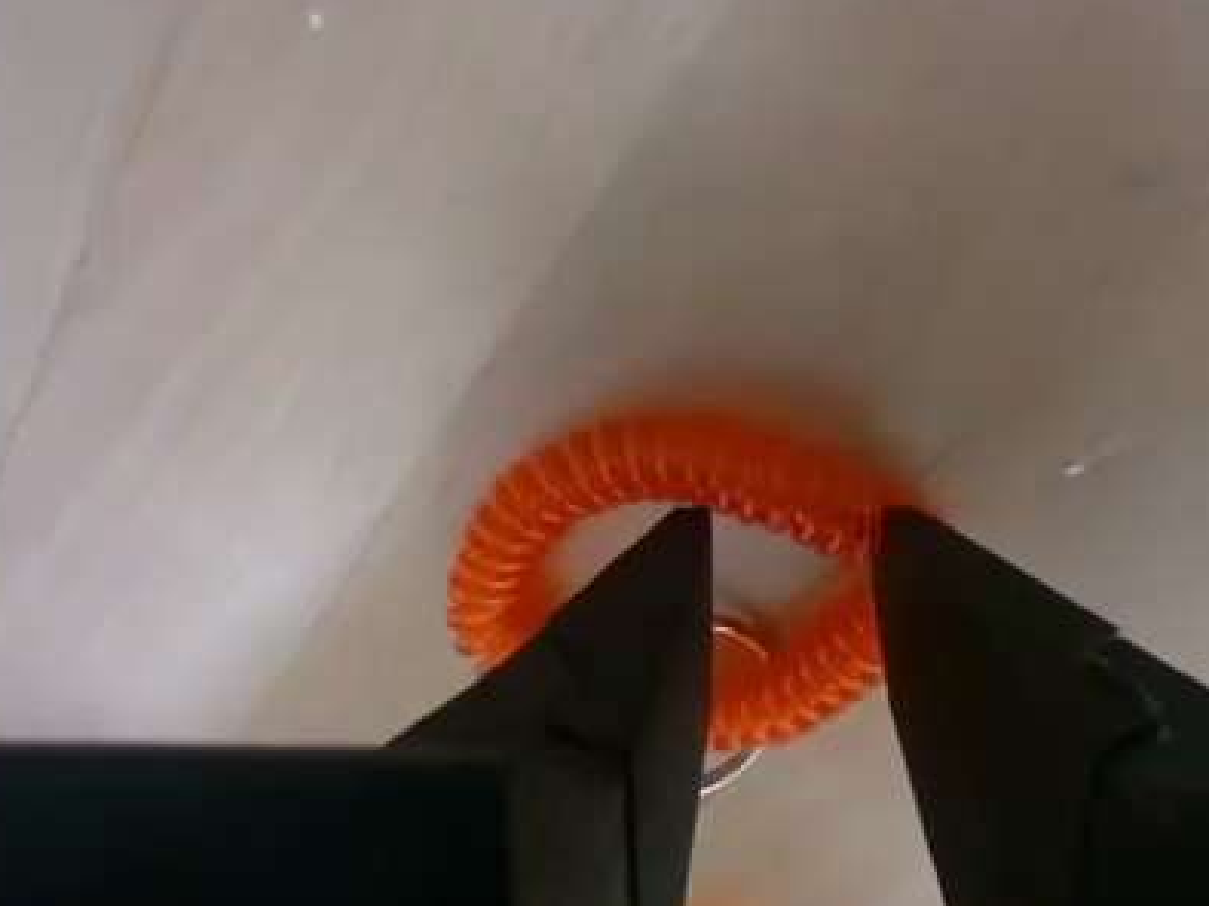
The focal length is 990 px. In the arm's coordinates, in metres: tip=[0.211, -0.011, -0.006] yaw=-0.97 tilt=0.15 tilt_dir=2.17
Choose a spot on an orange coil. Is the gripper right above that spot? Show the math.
Orange coil: at (708, 460)
Spot straight below the gripper: (794, 537)
Error right in the picture ≈ -0.010 m
Error up in the picture ≈ 0.009 m
Picture right, in the arm's axes = (cos(yaw), sin(yaw)) = (cos(-0.97), sin(-0.97)) = (0.565, -0.825)
Picture up, in the arm's axes = (-sin(yaw), cos(yaw)) = (0.825, 0.565)
Move = error right * picture right + error up * picture up = -0.010 * (0.565, -0.825) + 0.009 * (0.825, 0.565) = (0.002, 0.013) m
Target = tip + move = (0.211, -0.011) + (0.002, 0.013) = (0.213, 0.002) m
Length of the move = sqrt(0.002^2 + 0.013^2) = 0.013 m
Lined up (within 0.02 m)? 0.013 < 0.02, so yes
